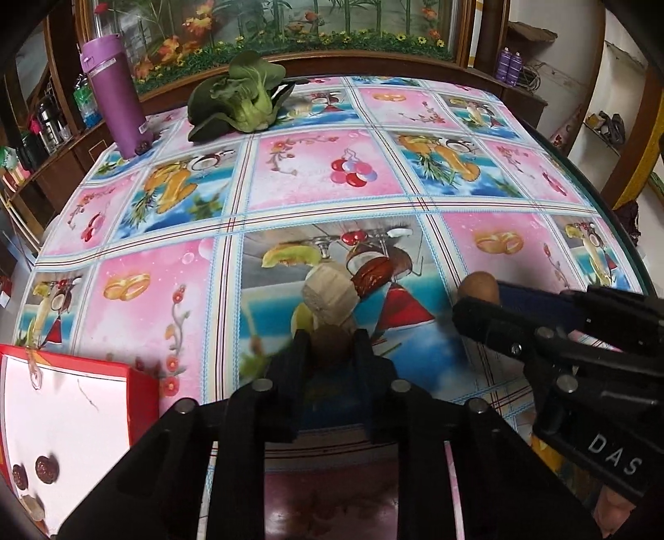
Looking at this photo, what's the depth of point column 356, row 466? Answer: Approx. 0.094 m
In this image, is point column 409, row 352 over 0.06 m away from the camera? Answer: Yes
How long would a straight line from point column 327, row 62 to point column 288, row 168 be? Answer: Approx. 1.000 m
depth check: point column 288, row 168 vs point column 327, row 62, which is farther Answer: Point column 327, row 62
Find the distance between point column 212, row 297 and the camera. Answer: Approx. 0.145 m
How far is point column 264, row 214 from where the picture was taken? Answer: Approx. 0.182 m
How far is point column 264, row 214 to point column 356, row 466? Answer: Approx. 0.172 m
